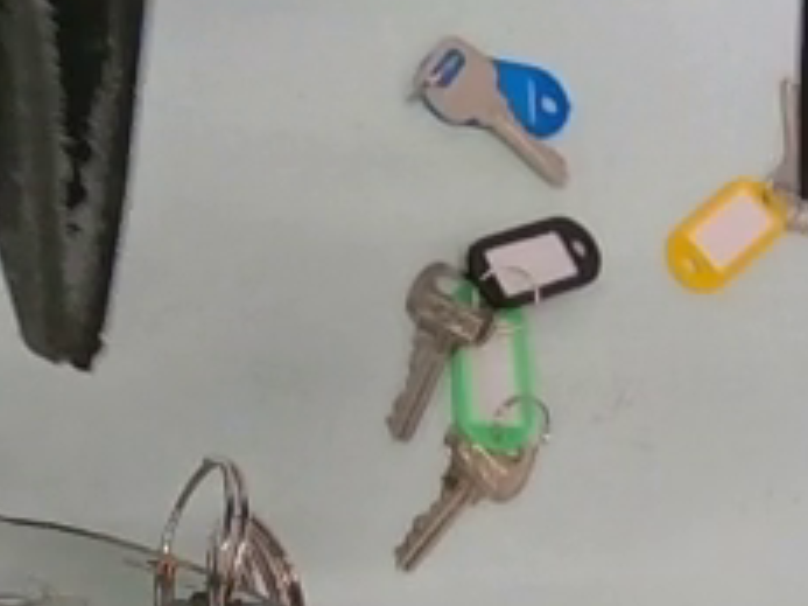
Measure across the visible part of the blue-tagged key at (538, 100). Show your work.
Real size ≈ 2.4 cm
Opposite edges: (512, 61), (559, 131)
Size in the image = √((559 - 512)² + (131 - 61)²) = 84 px
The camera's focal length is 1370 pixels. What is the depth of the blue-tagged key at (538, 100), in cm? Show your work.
Depth = focal length · real size / size in the image = 1370 · 2.4 / 84 = 39.1 cm
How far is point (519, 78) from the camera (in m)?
0.397
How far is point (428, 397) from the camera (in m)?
0.363
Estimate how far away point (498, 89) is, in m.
0.393
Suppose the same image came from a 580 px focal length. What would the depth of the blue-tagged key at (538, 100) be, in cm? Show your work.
Depth = focal length · real size / size in the image = 580 · 2.4 / 84 = 16.6 cm
